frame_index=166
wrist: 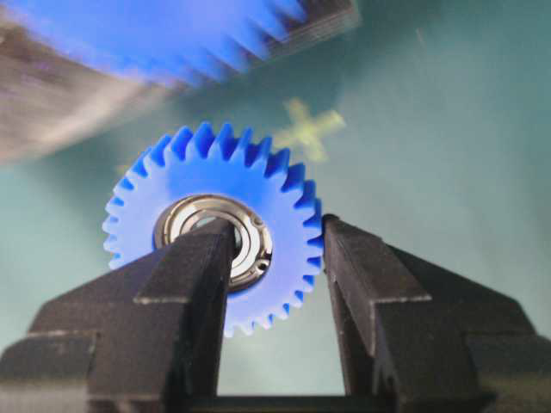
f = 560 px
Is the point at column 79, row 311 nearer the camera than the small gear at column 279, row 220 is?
yes
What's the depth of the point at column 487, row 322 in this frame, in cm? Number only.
8.5
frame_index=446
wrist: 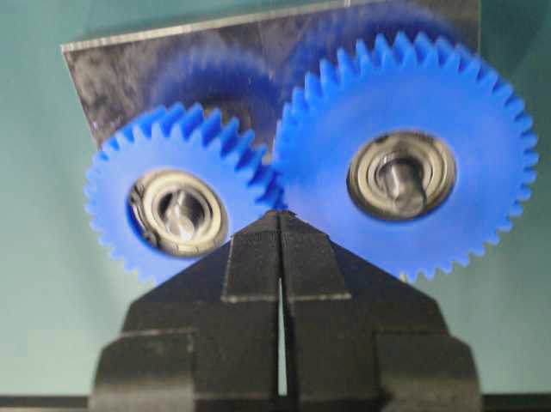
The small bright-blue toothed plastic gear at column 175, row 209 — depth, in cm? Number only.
17.8
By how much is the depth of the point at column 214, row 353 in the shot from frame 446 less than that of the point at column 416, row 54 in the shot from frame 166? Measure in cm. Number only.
12.1
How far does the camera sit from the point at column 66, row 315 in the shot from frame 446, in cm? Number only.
29.8
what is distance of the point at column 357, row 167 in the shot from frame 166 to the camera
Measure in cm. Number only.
22.3
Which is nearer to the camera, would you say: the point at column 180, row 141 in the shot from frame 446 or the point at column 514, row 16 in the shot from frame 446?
point at column 180, row 141 in the shot from frame 446
